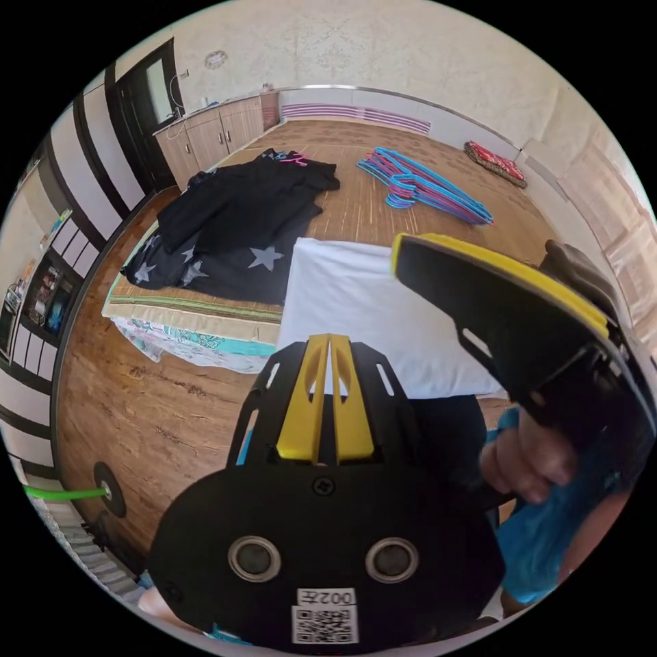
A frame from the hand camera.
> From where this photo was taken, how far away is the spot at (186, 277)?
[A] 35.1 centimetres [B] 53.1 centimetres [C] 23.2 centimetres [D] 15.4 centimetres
A
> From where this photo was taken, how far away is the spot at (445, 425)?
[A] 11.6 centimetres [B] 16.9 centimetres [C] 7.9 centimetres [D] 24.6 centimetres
D
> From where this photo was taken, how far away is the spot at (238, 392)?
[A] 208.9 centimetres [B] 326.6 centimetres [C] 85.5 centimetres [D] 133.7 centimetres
C
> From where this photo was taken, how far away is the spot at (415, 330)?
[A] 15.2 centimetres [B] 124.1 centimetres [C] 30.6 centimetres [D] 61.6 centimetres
C
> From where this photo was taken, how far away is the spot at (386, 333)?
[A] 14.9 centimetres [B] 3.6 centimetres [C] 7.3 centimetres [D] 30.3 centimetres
D
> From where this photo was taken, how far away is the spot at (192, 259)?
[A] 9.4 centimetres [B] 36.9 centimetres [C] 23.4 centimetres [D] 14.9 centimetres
B
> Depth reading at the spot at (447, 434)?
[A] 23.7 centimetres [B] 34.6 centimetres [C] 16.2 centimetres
A
